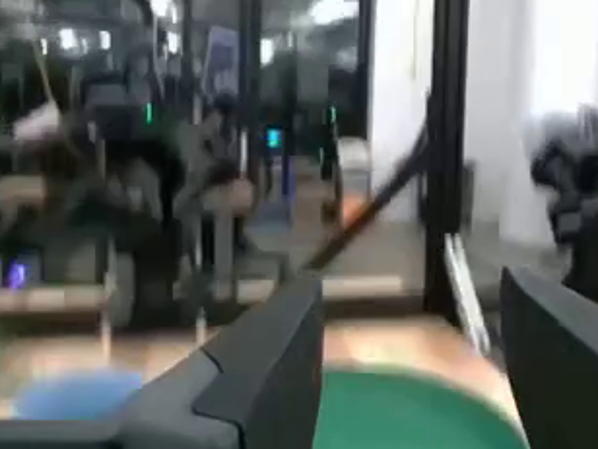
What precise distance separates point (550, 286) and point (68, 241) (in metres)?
0.551

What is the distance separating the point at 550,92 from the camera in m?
4.550

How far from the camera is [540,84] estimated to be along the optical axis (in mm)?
4559

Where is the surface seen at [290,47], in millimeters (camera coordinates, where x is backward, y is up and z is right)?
(-4321, 1228, -56)

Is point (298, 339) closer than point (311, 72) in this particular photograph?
Yes

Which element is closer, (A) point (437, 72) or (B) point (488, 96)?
(A) point (437, 72)

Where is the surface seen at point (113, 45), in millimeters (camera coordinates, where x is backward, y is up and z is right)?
(-3738, 1056, -1086)

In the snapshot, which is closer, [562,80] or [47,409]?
[47,409]

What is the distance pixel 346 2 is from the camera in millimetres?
4305

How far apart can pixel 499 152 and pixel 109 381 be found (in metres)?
4.600

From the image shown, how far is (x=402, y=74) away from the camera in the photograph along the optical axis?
441.1 cm

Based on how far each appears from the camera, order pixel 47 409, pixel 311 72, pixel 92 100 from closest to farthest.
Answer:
pixel 47 409, pixel 92 100, pixel 311 72

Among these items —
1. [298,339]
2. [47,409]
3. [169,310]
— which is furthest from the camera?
[169,310]

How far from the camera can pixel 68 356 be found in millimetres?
715

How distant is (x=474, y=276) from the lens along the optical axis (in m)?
0.827

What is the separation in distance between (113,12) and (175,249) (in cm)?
335.6

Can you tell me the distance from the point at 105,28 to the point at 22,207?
3434 mm

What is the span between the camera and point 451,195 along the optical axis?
2.667ft

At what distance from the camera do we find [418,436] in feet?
1.726

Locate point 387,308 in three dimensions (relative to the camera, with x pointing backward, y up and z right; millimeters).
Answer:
(-838, -110, 119)

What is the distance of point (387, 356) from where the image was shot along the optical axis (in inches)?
28.33

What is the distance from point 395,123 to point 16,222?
4082 mm

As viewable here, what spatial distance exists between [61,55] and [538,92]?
3.301 m
